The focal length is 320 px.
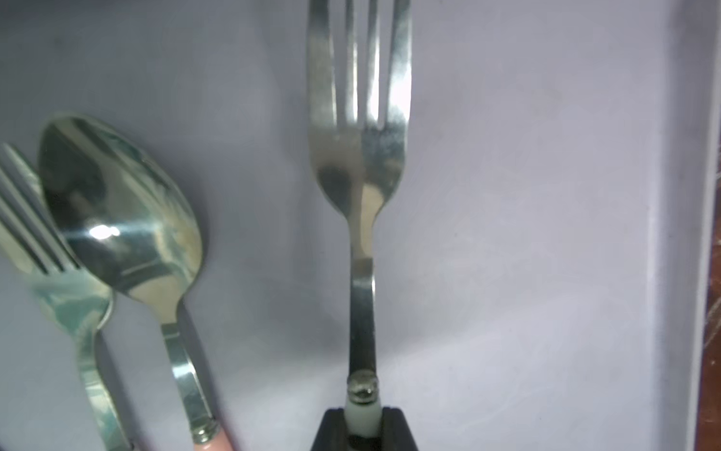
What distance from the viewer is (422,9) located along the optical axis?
0.092 m

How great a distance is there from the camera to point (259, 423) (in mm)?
120

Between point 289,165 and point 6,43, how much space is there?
75mm

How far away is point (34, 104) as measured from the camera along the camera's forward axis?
88 mm

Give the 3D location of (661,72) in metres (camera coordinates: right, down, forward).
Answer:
(0.094, -0.044, 0.102)

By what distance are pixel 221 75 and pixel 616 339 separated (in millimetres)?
166

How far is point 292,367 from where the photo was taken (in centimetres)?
11.5

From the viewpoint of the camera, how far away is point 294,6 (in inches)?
3.48

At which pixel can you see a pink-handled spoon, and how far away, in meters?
[126, 211], 0.088 meters

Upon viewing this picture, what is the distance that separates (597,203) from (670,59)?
0.144 feet

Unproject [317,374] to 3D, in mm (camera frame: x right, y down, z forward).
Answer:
(-16, 52, 117)

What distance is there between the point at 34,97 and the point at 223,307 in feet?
0.241

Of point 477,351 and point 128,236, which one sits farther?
point 477,351

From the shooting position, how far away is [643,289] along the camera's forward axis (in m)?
0.123

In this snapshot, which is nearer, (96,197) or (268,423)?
(96,197)

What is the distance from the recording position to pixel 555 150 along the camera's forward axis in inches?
4.16

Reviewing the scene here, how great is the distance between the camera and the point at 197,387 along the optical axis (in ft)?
0.363

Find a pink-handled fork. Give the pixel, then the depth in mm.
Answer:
(24, 220), 94 mm

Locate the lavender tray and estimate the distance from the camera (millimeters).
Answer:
[550,200], 110 millimeters
